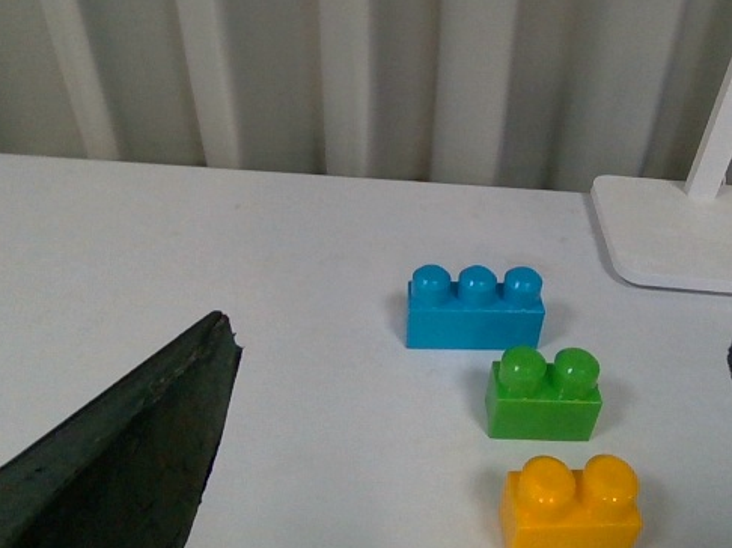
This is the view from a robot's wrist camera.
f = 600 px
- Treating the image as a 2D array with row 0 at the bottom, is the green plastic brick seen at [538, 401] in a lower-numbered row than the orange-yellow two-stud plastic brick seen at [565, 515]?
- No.
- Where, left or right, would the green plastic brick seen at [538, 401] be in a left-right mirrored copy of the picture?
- Left.
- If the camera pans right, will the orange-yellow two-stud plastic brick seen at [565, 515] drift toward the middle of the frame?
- Yes.
